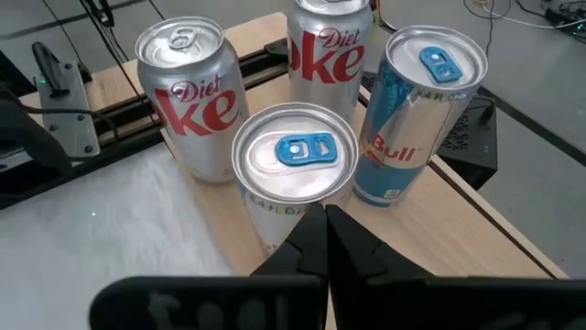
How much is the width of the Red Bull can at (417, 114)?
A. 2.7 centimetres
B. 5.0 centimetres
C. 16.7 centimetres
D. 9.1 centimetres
B

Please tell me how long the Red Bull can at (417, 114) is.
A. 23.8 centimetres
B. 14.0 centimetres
B

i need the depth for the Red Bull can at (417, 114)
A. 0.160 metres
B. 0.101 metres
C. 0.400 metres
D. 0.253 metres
A

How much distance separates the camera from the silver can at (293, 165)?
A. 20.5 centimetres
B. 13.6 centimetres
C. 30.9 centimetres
B

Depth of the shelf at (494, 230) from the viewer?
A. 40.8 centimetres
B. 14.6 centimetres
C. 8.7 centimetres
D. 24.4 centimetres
D

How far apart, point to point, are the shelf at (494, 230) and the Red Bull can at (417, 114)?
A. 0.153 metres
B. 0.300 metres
A

